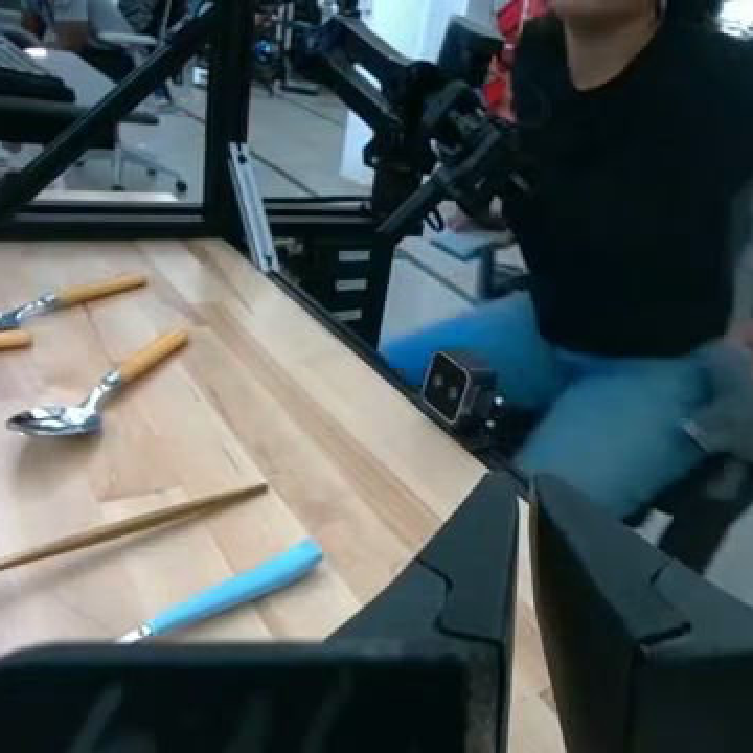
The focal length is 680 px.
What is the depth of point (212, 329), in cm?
56.6
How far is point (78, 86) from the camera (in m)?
1.014
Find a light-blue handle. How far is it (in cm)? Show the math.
Location: (285, 565)
Edge pixels: (154, 633), (320, 550)
Apparent size = √((320 - 154)² + (633 - 550)²) = 186 px
True size ≈ 8.4 cm
Depth = focal length × true size / apparent size = 680 × 8.4 / 186 = 30.7 cm
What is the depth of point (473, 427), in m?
0.494
